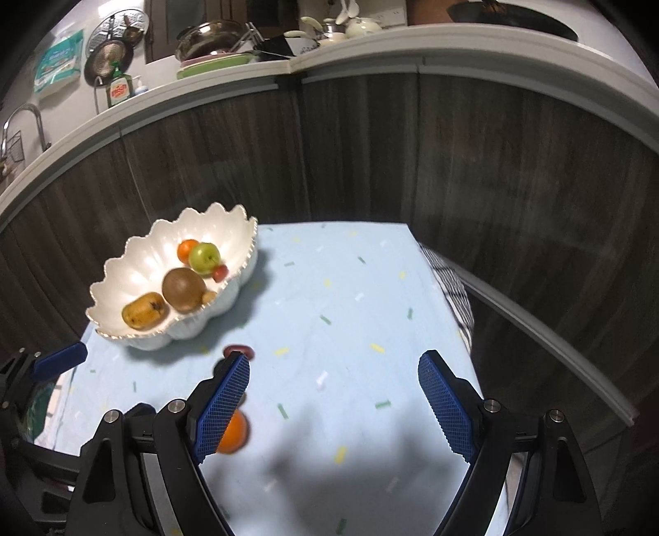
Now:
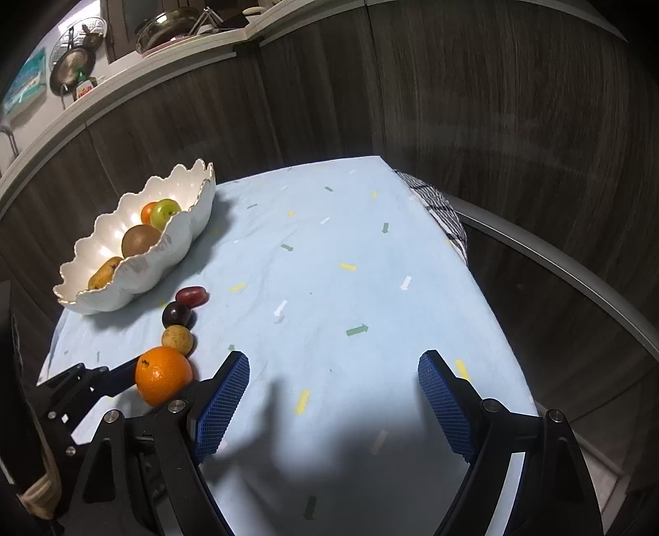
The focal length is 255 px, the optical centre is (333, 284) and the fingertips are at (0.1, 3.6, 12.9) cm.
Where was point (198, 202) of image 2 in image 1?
[247, 265]
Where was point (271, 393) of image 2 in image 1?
[314, 445]
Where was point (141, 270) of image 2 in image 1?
[189, 322]
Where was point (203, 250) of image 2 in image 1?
[243, 304]
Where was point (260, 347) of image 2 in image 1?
[305, 409]
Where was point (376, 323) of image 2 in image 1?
[398, 401]
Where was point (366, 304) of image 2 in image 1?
[391, 383]
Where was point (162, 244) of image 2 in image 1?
[213, 304]
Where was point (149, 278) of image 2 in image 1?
[195, 328]
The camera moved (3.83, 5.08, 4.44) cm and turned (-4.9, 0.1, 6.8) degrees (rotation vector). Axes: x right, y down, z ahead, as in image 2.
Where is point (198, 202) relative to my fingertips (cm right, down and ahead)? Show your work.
In image 1: (247, 265)
Lens distortion: too large to triangulate
Depth by eye ~ 22.8 cm
Right of the camera ~ -13.9 cm
Down from the camera ~ -8.4 cm
Offset = (right, down, depth) - fingertips = (-13.9, -8.4, 22.8) - (0.1, 3.6, 12.9) = (-14.0, -12.0, 9.9) cm
Would closing now pinch that exact spot? no
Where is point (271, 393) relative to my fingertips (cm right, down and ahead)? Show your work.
In image 1: (314, 445)
Lens distortion: too large to triangulate
Depth by eye ~ 14.4 cm
Right of the camera ~ -3.8 cm
Down from the camera ~ 6.7 cm
Offset = (right, down, depth) - fingertips = (-3.8, 6.7, 14.4) - (0.1, 3.6, 12.9) = (-3.9, 3.1, 1.5) cm
Would closing now pinch that exact spot? no
